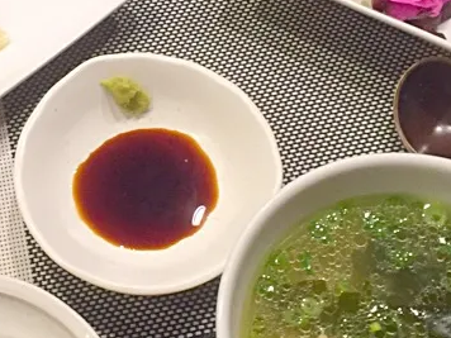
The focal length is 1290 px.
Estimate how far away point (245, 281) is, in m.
0.400
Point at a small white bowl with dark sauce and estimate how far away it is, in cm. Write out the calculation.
Pixel: (145, 174)
Endpoints: (18, 196), (276, 151)
Size in pixels = √((276 - 18)² + (196 - 151)²) = 262 px
Actual size ≈ 10.1 cm
Depth = focal length · actual size / size in pixels = 1290 · 10.1 / 262 = 49.7 cm
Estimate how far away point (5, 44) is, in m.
0.541
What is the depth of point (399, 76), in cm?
52.6
